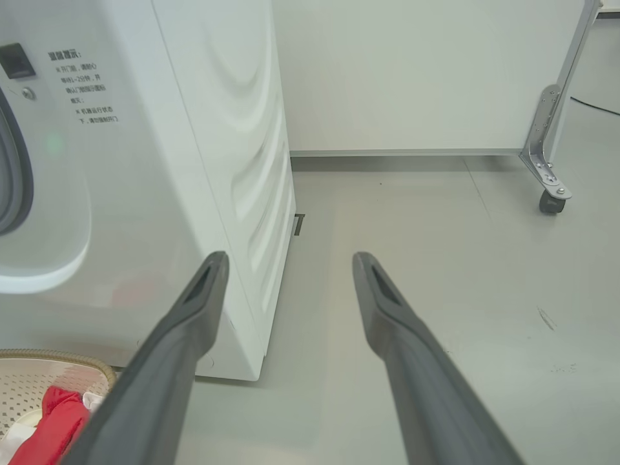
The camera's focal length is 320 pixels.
Is the spot at (113, 400) more than 100 mm from where the picture was taken? Reply YES or NO.
Answer:
NO
With the spot at (409, 393) as zero, what's the depth of the spot at (506, 300)? Roughly is fine.
Answer:
548 mm
Is the spot at (425, 40) nearer to the camera than the spot at (580, 108), or the other way round?
Answer:
The spot at (425, 40)
Can you tell me which is farther away, the spot at (212, 154) or the spot at (380, 103)?
Answer:
The spot at (380, 103)
So how far away from us is the caster wheel at pixel (551, 204) in this picture? Roughly is fine.
Answer:
770 mm
Q: distance between the caster wheel at pixel (551, 204) and the spot at (580, 108)? Roughly is fine.
Answer:
751 mm
